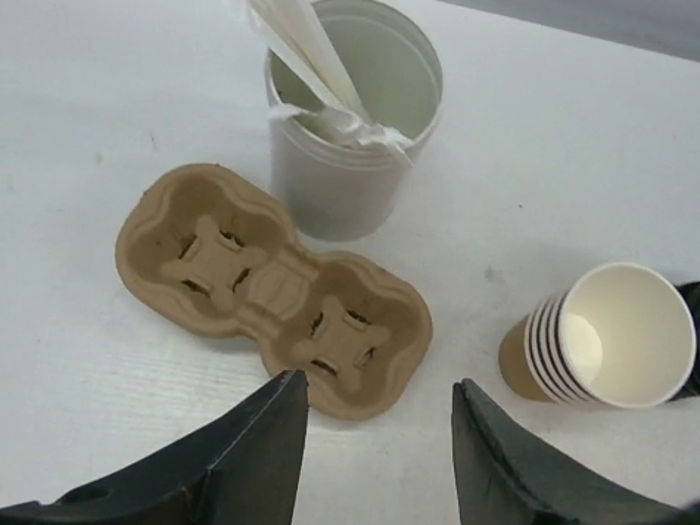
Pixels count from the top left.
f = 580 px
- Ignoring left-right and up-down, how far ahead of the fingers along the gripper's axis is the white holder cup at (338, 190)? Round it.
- Along the tool axis, the white holder cup at (338, 190) sits beyond the tool tip by 22 centimetres.
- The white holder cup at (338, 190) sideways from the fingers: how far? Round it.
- I need to move sideways to line up with the white holder cup at (338, 190), and the move is 4 centimetres left.
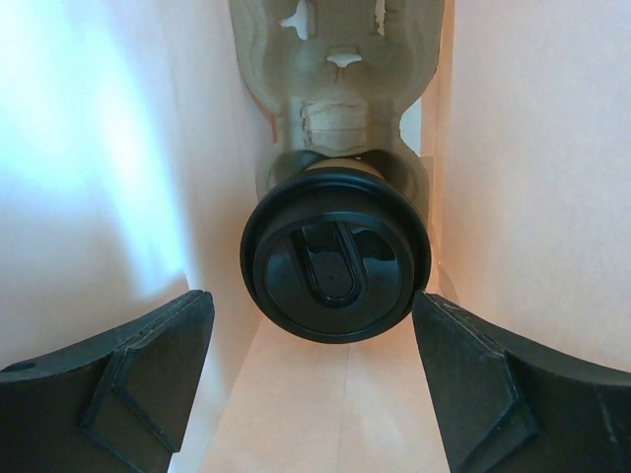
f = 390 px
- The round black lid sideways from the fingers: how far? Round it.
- I need to move sideways to line up with the round black lid, and the move is 2 centimetres right.
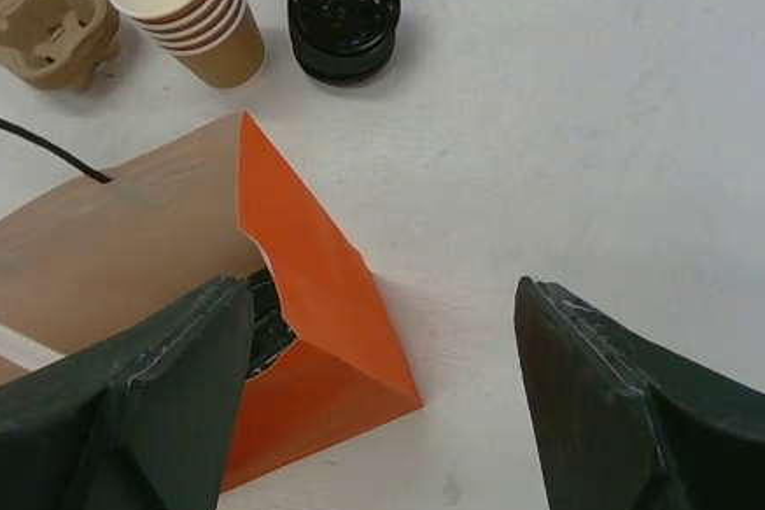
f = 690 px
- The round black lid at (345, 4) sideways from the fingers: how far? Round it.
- I need to move sideways to line up with the round black lid at (345, 4), and the move is 3 centimetres left.
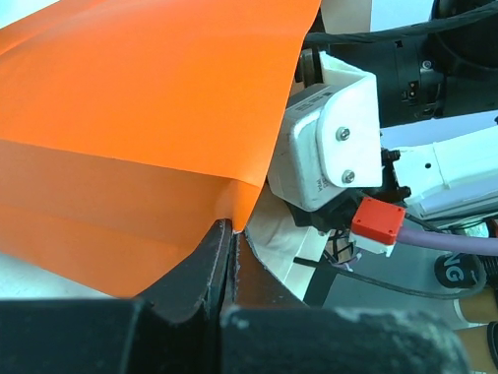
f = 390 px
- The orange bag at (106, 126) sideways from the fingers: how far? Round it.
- I need to move sideways to line up with the orange bag, and the move is 5 centimetres left.
